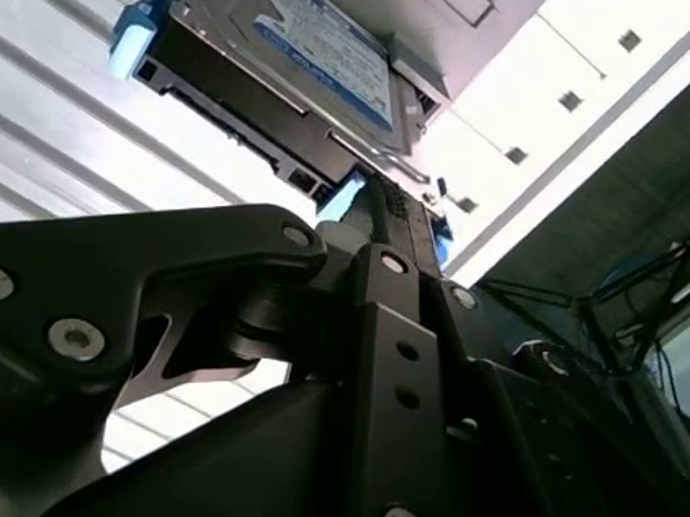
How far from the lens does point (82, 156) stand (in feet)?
1.19

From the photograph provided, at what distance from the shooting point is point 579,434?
11.0 centimetres

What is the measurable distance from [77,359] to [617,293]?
4.406 feet

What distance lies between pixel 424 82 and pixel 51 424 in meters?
0.25

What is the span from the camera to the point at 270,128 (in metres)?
0.19

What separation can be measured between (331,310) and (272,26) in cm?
13.3

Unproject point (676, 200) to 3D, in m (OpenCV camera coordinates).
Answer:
(0.649, -0.114, 1.269)

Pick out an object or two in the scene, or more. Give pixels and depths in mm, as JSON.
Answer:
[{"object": "disk", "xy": [285, 38], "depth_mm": 217}]

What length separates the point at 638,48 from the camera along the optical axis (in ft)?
1.08

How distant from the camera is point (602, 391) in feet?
0.41

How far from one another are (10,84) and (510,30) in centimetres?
26.0

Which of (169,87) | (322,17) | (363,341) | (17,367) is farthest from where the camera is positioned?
(322,17)

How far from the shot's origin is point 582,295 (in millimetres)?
1392

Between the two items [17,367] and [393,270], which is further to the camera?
[393,270]

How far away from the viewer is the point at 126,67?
0.17 meters

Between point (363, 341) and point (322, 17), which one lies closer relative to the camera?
point (363, 341)

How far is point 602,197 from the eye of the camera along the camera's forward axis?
126.4 cm

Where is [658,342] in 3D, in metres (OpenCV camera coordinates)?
(0.639, 0.172, 1.320)
